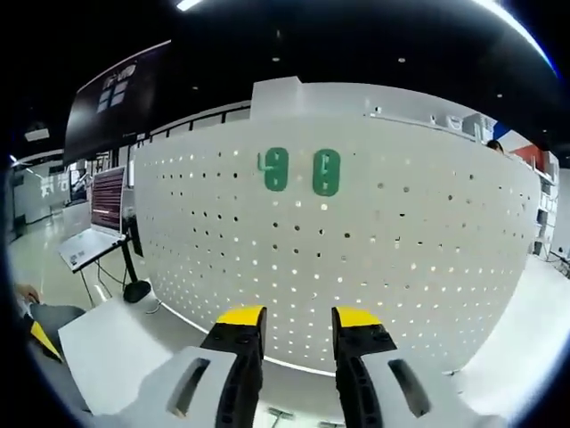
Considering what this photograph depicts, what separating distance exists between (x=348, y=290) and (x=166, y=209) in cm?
29.4

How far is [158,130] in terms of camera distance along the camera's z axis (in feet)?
12.780

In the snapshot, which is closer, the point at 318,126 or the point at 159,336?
the point at 318,126

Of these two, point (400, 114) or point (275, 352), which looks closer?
point (275, 352)

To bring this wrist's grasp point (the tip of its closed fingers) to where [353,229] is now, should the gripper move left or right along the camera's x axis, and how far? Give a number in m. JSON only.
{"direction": "right", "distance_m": 0.043}

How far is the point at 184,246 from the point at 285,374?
0.879ft

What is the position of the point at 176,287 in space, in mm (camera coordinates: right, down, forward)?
(-233, 133, 297)

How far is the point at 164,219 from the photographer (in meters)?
0.263

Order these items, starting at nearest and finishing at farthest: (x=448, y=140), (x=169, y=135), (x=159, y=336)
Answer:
1. (x=448, y=140)
2. (x=159, y=336)
3. (x=169, y=135)

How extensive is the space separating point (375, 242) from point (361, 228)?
20 mm

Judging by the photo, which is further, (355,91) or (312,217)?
(355,91)

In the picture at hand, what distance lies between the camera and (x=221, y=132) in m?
0.195

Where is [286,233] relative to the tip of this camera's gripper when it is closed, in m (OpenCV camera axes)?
(-0.022, -0.041, 0.070)

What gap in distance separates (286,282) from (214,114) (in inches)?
174.26

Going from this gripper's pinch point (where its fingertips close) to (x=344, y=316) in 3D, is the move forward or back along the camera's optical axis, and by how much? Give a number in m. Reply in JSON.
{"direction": "back", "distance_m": 0.037}

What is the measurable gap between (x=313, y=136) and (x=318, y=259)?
123mm

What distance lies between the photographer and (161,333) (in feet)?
0.871

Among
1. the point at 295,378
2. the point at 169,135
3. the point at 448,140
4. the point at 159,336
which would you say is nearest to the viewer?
the point at 448,140

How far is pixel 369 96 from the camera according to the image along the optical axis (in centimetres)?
213.8

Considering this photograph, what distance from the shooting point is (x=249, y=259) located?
0.221 metres

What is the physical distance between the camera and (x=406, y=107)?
2006 mm

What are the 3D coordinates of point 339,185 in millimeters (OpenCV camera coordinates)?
(40, -31, 171)

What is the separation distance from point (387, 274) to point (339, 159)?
12.6cm

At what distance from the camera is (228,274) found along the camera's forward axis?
0.239 m

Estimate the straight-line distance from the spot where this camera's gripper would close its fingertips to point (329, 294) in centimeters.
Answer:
8.2

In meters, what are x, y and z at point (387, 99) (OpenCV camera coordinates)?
(1.304, -1.713, 2.064)

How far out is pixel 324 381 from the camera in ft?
0.733
